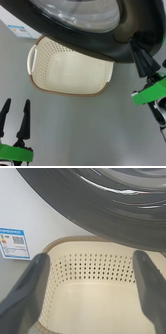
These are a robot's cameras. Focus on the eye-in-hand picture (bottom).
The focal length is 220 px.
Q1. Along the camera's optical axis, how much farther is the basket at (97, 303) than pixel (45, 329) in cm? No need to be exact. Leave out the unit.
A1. 18

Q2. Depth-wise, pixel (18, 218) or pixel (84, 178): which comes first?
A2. pixel (84, 178)

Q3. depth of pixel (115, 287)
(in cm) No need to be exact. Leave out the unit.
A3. 57

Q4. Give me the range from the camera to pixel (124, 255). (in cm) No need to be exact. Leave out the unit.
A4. 51

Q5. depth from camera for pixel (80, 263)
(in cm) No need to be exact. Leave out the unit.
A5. 54

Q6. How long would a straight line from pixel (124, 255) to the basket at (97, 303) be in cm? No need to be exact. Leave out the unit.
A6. 13

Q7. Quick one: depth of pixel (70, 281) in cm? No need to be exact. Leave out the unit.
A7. 56

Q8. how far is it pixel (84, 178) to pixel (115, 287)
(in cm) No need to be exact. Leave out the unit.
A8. 32

